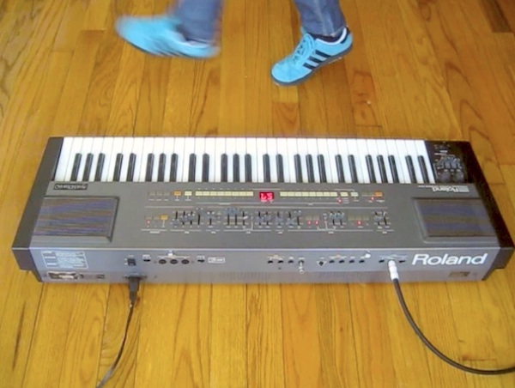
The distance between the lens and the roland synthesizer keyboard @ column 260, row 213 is 7.6 feet.
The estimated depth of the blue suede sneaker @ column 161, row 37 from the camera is 7.9 feet.
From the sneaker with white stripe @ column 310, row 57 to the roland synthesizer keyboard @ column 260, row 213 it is 2.1 feet.
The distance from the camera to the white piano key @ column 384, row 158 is 8.2 feet.
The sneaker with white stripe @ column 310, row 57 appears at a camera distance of 9.2 feet.
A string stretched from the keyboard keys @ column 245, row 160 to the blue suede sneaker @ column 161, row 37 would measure 1.1 feet.
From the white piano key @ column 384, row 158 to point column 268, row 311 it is 1.5 feet.
